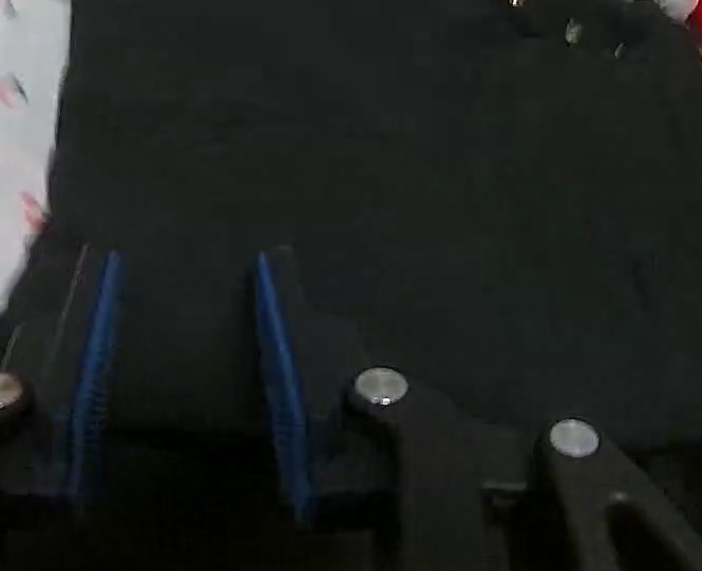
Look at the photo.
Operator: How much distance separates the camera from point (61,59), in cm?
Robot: 18.4 cm
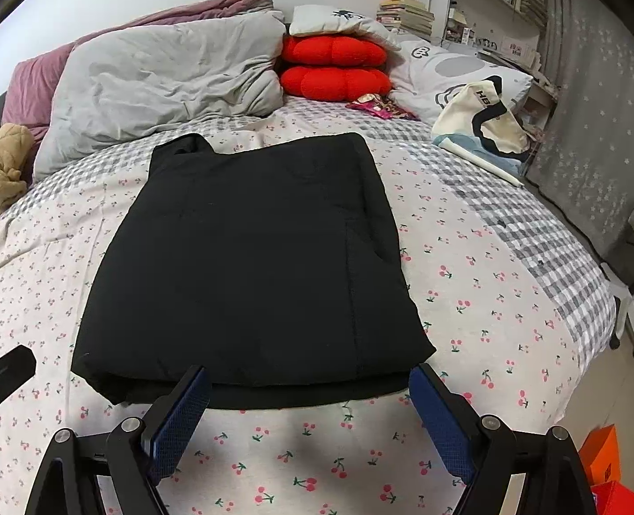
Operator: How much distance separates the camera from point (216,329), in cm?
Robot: 16.2 cm
